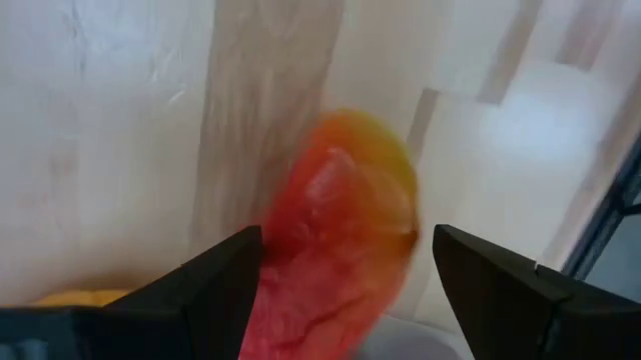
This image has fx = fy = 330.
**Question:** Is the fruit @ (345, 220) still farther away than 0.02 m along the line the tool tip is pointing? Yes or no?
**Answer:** No

